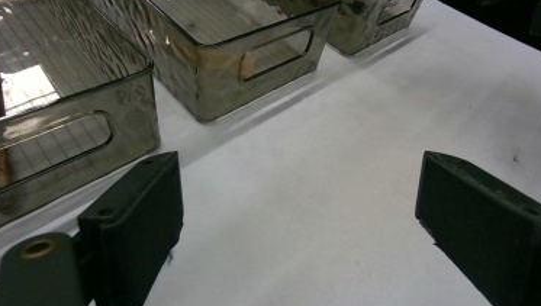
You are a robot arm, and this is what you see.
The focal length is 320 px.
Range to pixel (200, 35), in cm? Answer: Somewhere near 33.8 centimetres.
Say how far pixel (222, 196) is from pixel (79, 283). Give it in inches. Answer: It comes to 6.8 inches.
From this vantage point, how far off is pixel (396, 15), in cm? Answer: It's 37.4 centimetres away.
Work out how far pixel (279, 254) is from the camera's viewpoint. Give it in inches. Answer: It's about 8.1 inches away.
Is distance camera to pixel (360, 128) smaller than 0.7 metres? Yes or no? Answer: Yes.
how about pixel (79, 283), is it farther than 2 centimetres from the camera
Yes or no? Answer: Yes.
